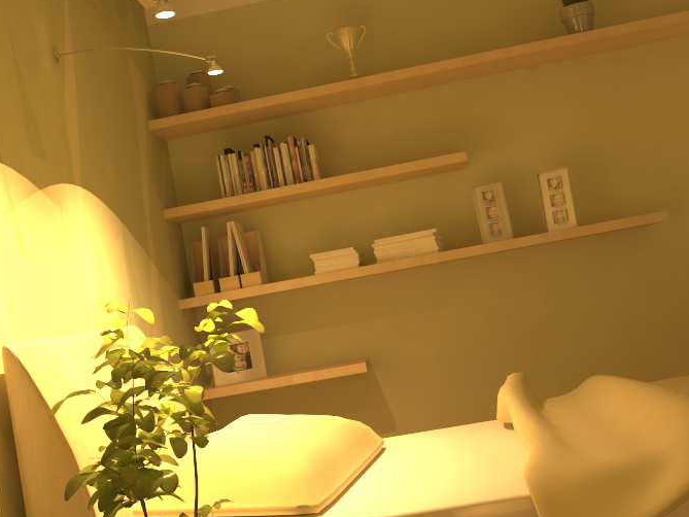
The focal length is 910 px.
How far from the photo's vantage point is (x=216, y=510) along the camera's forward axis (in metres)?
2.13

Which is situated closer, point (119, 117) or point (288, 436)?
point (288, 436)

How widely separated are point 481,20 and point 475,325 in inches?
55.0

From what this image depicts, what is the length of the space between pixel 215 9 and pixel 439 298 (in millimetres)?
1711

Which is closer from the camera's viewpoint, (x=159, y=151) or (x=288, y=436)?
(x=288, y=436)

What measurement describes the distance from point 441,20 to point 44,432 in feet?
9.36

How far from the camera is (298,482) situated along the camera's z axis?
6.99 ft

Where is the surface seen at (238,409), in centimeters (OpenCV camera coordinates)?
(-49, 69, 421)

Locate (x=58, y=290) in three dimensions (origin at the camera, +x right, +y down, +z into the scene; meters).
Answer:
(-0.82, 0.09, 2.57)

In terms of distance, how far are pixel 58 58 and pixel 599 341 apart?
8.51 ft

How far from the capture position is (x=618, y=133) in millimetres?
4138

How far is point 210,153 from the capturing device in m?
4.25

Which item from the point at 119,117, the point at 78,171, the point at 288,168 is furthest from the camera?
the point at 288,168

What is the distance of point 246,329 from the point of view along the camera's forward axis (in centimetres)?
422

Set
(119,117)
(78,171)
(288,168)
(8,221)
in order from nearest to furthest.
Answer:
(8,221) → (78,171) → (119,117) → (288,168)

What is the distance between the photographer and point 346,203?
4203 mm

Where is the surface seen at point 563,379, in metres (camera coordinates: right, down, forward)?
(0.97, 0.54, 4.12)

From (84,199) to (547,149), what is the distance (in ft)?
7.08

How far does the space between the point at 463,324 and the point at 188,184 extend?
4.68ft

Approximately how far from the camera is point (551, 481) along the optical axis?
1.94m

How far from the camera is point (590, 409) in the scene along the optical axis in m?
2.64

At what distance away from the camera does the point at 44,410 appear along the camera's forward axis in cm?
205

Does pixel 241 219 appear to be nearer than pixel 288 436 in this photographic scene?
No
